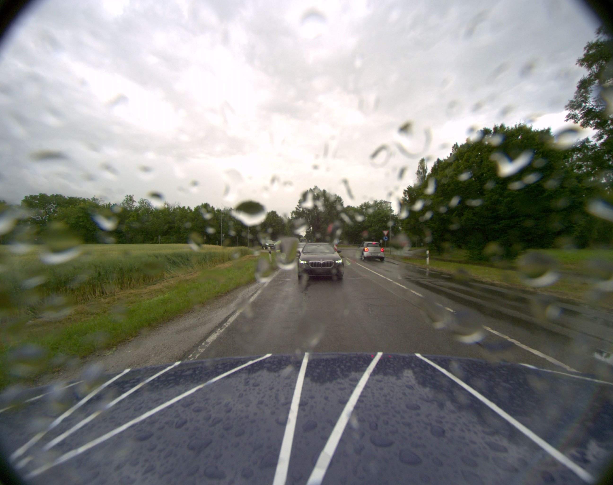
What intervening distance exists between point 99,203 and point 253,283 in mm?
76267

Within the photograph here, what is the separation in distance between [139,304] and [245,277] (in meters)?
3.84

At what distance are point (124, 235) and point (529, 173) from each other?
8093cm

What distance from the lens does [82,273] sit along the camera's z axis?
6.77m

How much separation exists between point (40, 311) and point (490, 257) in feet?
78.7

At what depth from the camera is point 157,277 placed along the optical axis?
923 cm

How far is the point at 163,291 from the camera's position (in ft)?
26.0

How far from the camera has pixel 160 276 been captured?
32.3 ft

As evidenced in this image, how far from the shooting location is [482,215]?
50.7ft

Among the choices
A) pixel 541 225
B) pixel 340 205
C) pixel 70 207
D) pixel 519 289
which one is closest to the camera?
pixel 519 289

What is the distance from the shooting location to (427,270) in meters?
12.9

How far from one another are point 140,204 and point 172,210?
784cm

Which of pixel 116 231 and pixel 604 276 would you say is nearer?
pixel 604 276

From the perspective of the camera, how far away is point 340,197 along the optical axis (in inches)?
1742

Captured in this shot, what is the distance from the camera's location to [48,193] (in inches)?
3044

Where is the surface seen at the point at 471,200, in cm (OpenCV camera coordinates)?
(1207, -323, 1587)

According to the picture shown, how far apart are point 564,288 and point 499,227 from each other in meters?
8.21

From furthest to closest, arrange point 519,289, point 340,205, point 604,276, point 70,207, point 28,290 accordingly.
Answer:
point 70,207
point 340,205
point 604,276
point 519,289
point 28,290

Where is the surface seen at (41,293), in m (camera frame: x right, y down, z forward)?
(-6.90, 1.25, 5.57)

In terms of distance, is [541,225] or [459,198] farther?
[459,198]

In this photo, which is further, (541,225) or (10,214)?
(10,214)

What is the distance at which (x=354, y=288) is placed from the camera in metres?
7.54

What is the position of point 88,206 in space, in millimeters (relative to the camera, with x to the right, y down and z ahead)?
(-58784, -10209, 57775)
